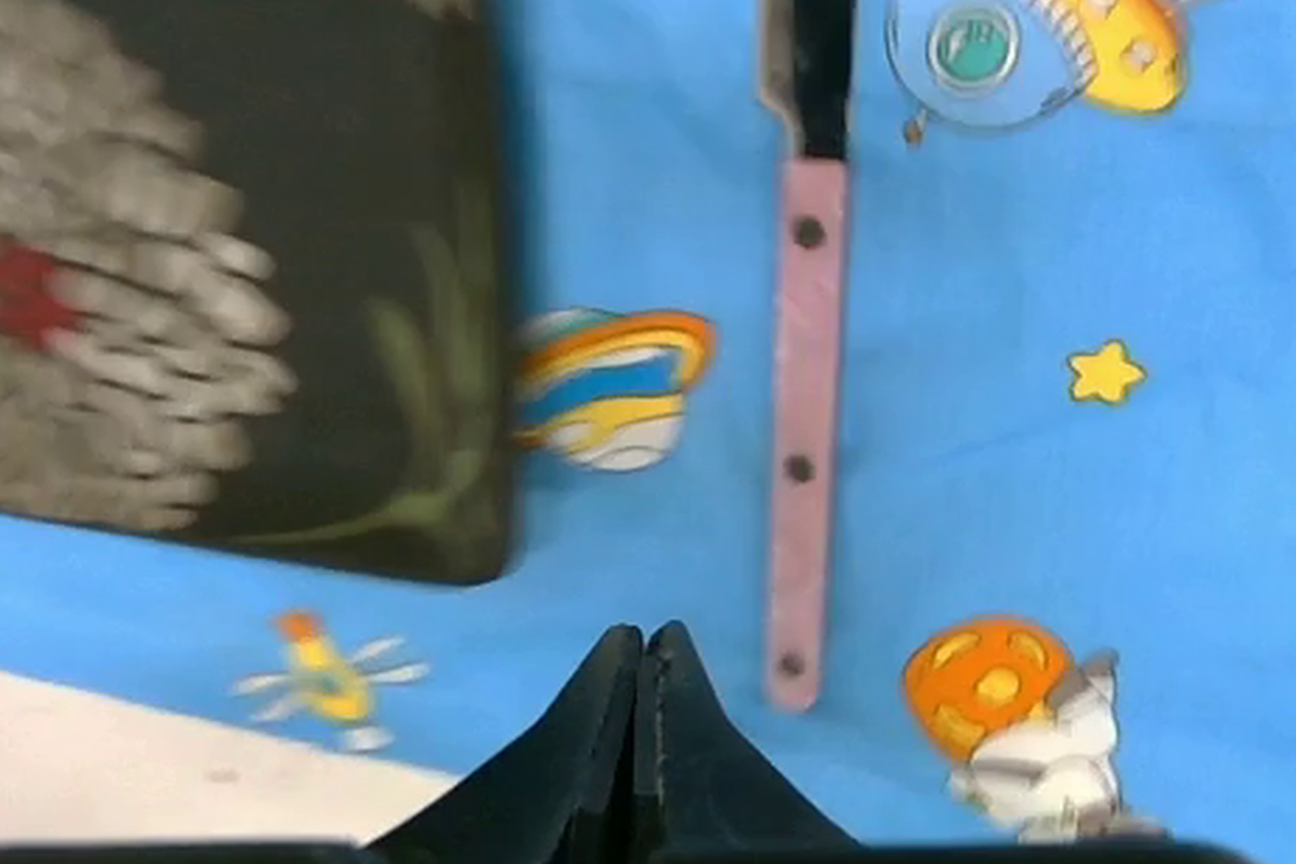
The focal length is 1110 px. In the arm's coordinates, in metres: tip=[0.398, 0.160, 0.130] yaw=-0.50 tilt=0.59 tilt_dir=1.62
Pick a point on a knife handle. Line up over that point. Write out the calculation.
Knife handle: at (800, 436)
Where the gripper would land: (796, 450)
Offset right in the picture ≈ 0.001 m
Offset up in the picture ≈ 0.004 m
Picture right, in the arm's axes = (cos(yaw), sin(yaw)) = (cos(-0.50), sin(-0.50)) = (0.878, -0.479)
Picture up, in the arm's axes = (-sin(yaw), cos(yaw)) = (0.479, 0.878)
Move = offset right × picture right + offset up × picture up = 0.001 × (0.878, -0.479) + 0.004 × (0.479, 0.878) = (0.003, 0.003) m
Goal = tip + move = (0.398, 0.160) + (0.003, 0.003) = (0.401, 0.163) m
Distance to move = √(0.003² + 0.003²) = 0.004 m
Lined up to begin with (within 0.02 m)? 0.004 < 0.02, so yes
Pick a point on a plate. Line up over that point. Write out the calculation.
Plate: at (122, 183)
Where the gripper would land: (796, 450)
Offset right in the picture ≈ -0.149 m
Offset up in the picture ≈ 0.050 m
Picture right, in the arm's axes = (cos(yaw), sin(yaw)) = (cos(-0.50), sin(-0.50)) = (0.878, -0.479)
Picture up, in the arm's axes = (-sin(yaw), cos(yaw)) = (0.479, 0.878)
Move = offset right × picture right + offset up × picture up = -0.149 × (0.878, -0.479) + 0.050 × (0.479, 0.878) = (-0.107, 0.115) m
Goal = tip + move = (0.398, 0.160) + (-0.107, 0.115) = (0.291, 0.275) m
Distance to move = √((-0.107)² + 0.115²) = 0.157 m
Lined up to begin with (within 0.02 m)? 0.157 ≥ 0.02, so no
